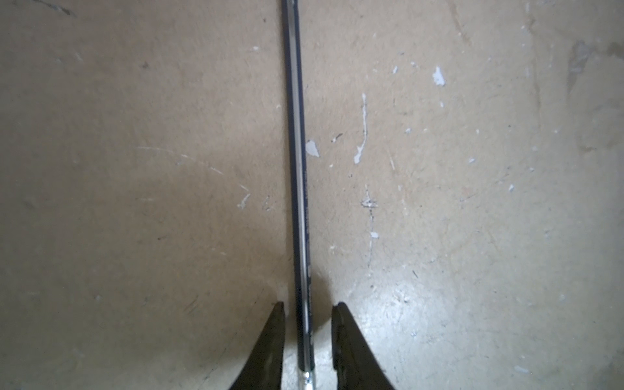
Query: How much does the wrist need to advance for the fingertips to be even with the smooth black pencil at (298,168), in cm?
Result: approximately 2.9 cm
Query: How far above or below the gripper's pointing line is the smooth black pencil at (298,168) in the wrist camera image, in cm?
Result: 5.3 cm up
